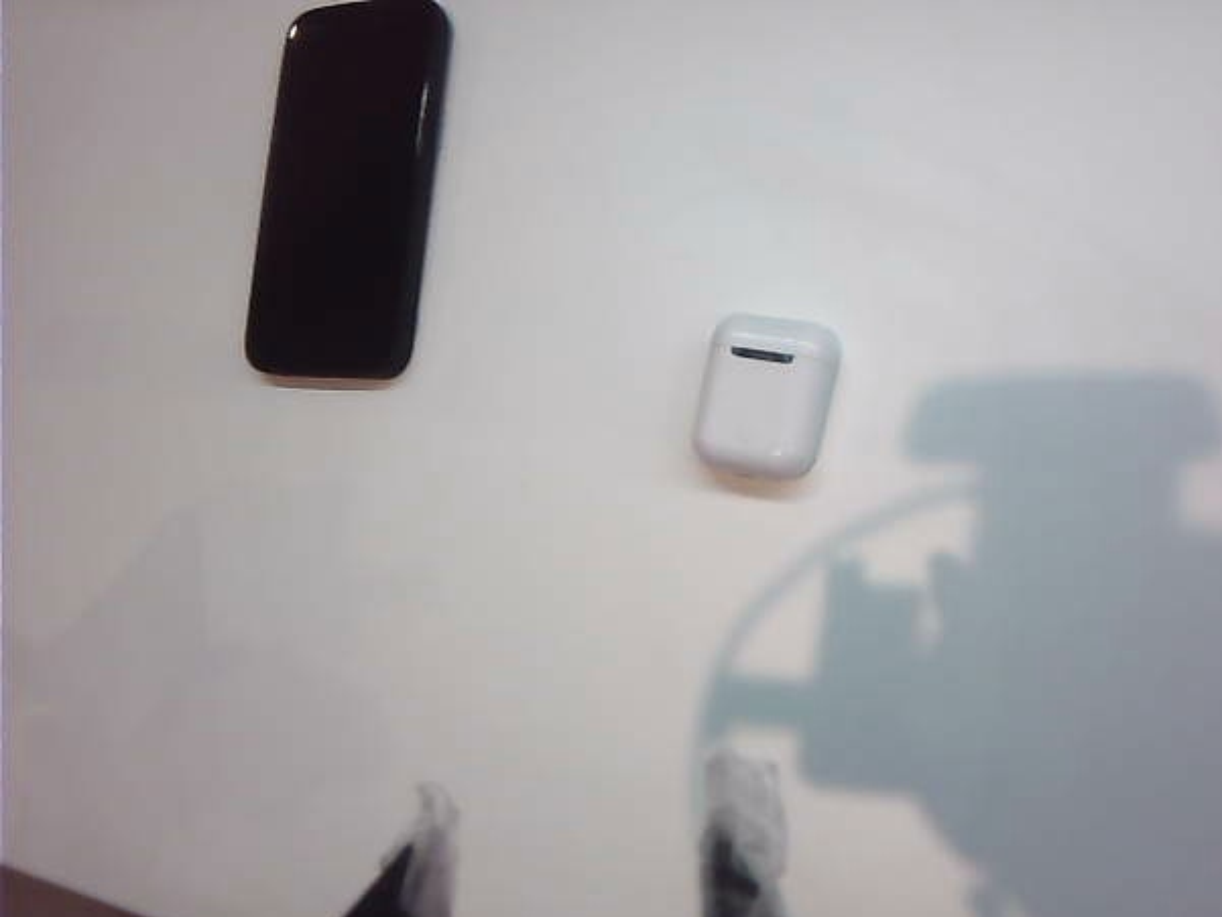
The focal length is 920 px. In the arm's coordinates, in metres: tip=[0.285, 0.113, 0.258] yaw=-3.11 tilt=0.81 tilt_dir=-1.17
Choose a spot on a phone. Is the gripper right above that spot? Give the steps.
Phone: pixel (362, 66)
Where the gripper would land: (883, 727)
Offset right in the image ≈ -0.208 m
Offset up in the image ≈ 0.266 m
Image right, in the arm's axes = (cos(yaw), sin(yaw)) = (cos(-3.11), sin(-3.11)) = (-1.000, -0.032)
Image up, in the arm's axes = (-sin(yaw), cos(yaw)) = (0.032, -1.000)
Move = offset right * image right + offset up * image up = -0.208 * (-1.000, -0.032) + 0.266 * (0.032, -1.000) = (0.217, -0.259) m
Goal = tip + move = (0.285, 0.113) + (0.217, -0.259) = (0.502, -0.146) m
Distance to move = sqrt(0.217^2 + (-0.259)^2) = 0.338 m
Lined up (within 0.02 m)? 0.338 >= 0.02, so no
